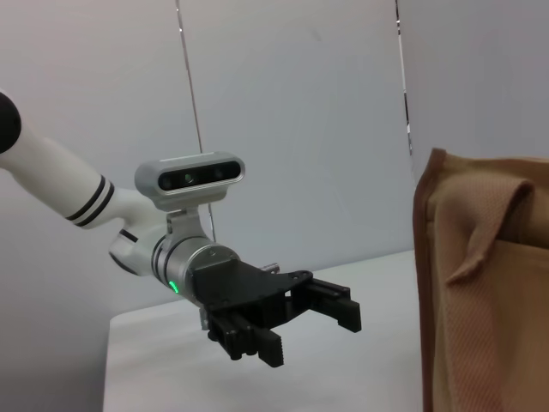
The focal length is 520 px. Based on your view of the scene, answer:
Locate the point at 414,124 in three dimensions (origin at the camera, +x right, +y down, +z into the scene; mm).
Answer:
(250, -153, 968)

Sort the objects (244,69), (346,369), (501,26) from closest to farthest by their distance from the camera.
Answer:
1. (346,369)
2. (501,26)
3. (244,69)

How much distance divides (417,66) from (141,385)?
0.695 meters

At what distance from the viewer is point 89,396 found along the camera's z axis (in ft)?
2.818

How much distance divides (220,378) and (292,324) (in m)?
0.163

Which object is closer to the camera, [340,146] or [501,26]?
[501,26]

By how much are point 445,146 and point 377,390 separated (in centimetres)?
51.7

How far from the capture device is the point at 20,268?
0.811 m

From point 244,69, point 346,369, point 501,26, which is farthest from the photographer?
point 244,69

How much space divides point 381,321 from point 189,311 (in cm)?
31.0

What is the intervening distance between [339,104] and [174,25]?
0.314 meters

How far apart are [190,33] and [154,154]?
0.684ft

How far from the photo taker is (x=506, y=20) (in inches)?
28.45

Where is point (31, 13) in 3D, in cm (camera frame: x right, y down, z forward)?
(-37.7, -29.4, 79.4)

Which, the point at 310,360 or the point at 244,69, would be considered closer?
the point at 310,360

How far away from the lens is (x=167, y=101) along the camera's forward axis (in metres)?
0.861

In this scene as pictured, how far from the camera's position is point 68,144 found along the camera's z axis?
82.5 cm

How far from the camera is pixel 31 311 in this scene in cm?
82.1

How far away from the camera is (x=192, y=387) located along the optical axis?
555 mm

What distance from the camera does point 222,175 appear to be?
0.462 meters

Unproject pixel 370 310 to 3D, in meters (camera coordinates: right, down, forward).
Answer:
(0.125, 0.143, 0.721)

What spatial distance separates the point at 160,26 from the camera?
848 mm

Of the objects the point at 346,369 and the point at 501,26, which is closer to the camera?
the point at 346,369
